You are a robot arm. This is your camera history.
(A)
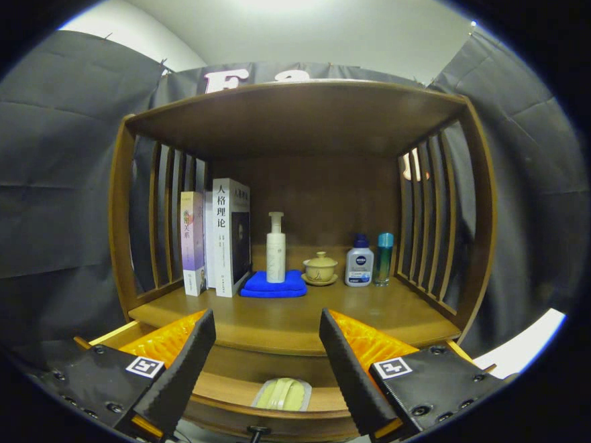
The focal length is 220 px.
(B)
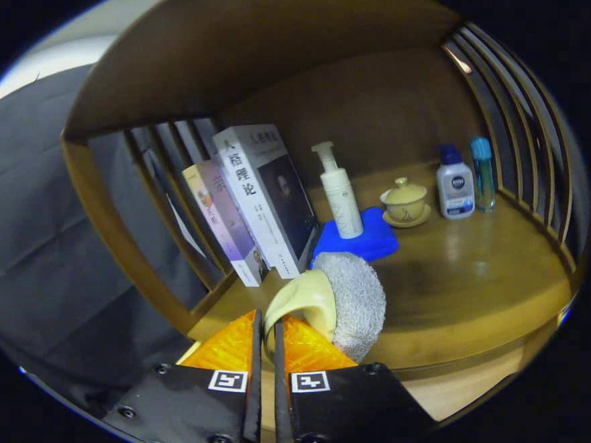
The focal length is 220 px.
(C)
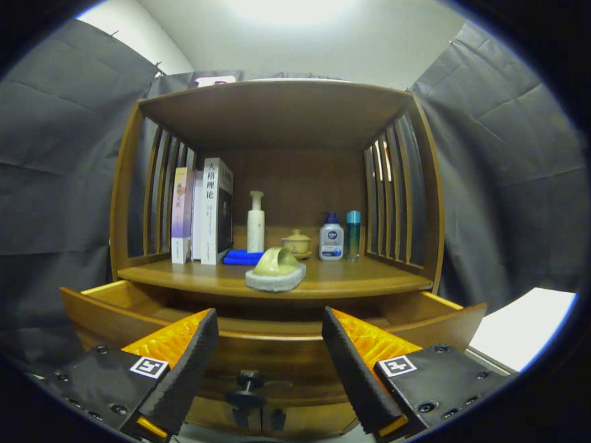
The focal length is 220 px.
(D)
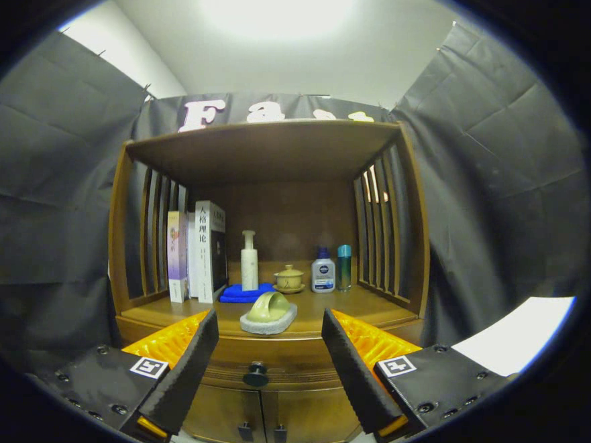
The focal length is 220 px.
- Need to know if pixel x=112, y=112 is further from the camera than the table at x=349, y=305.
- yes
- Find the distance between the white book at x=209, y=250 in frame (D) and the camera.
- around 17.9 inches
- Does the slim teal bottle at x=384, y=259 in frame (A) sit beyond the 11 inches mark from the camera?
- yes
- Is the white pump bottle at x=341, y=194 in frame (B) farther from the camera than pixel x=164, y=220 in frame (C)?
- no
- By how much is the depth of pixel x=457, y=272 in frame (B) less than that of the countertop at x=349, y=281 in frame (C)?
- 5.4 inches
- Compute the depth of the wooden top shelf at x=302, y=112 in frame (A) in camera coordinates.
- around 12.4 inches
